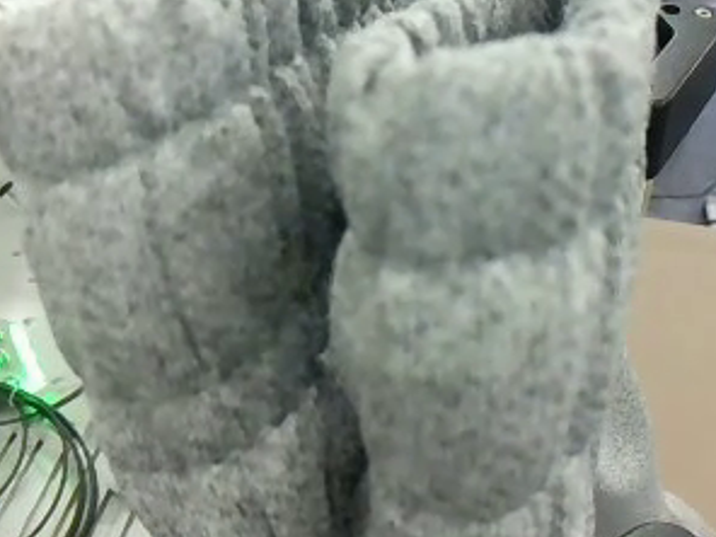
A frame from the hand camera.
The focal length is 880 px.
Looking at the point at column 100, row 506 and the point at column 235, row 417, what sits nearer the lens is the point at column 235, row 417.
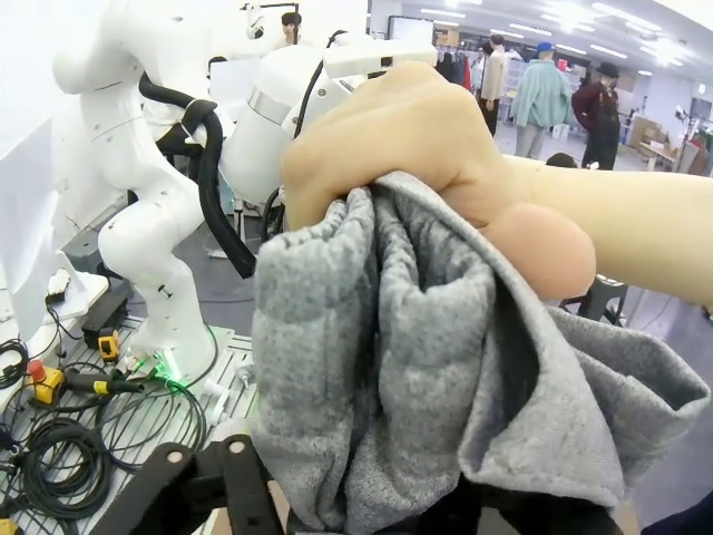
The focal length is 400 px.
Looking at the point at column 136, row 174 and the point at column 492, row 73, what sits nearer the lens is the point at column 136, row 174.
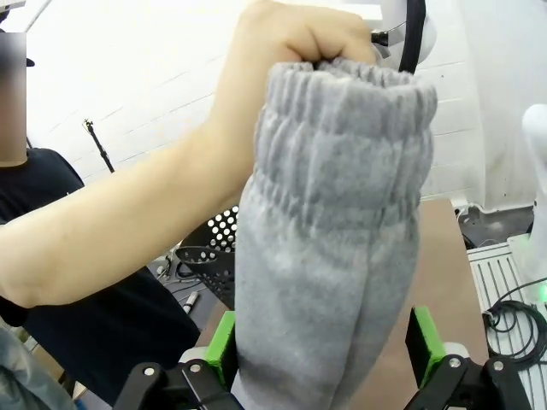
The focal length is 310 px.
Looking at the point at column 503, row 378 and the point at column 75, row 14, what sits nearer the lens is the point at column 503, row 378.
